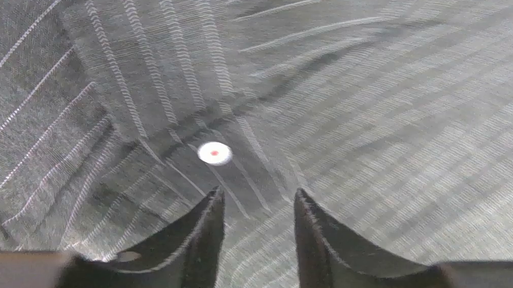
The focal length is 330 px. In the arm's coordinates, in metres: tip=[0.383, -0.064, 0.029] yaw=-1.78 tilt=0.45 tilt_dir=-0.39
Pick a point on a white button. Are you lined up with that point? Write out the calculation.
White button: at (214, 153)
Going straight down, the gripper lands at: (256, 180)
Error right in the image ≈ -0.020 m
Error up in the image ≈ 0.016 m
Image right, in the arm's axes = (cos(yaw), sin(yaw)) = (cos(-1.78), sin(-1.78)) = (-0.208, -0.978)
Image up, in the arm's axes = (-sin(yaw), cos(yaw)) = (0.978, -0.208)
Move = error right × image right + error up × image up = -0.020 × (-0.208, -0.978) + 0.016 × (0.978, -0.208) = (0.020, 0.016) m
New position = tip + move = (0.383, -0.064) + (0.020, 0.016) = (0.403, -0.048) m
Distance to move = √(0.020² + 0.016²) = 0.026 m
Lined up (within 0.02 m)? 0.026 ≥ 0.02, so no
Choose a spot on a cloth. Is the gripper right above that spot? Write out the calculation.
Cloth: at (379, 81)
Going straight down, the gripper lands at: (256, 180)
Error right in the image ≈ 0.056 m
Error up in the image ≈ 0.048 m
Image right, in the arm's axes = (cos(yaw), sin(yaw)) = (cos(-1.78), sin(-1.78)) = (-0.208, -0.978)
Image up, in the arm's axes = (-sin(yaw), cos(yaw)) = (0.978, -0.208)
Move = error right × image right + error up × image up = 0.056 × (-0.208, -0.978) + 0.048 × (0.978, -0.208) = (0.035, -0.065) m
New position = tip + move = (0.383, -0.064) + (0.035, -0.065) = (0.418, -0.129) m
Distance to move = √(0.035² + (-0.065)²) = 0.074 m
Lined up (within 0.02 m)? 0.074 ≥ 0.02, so no
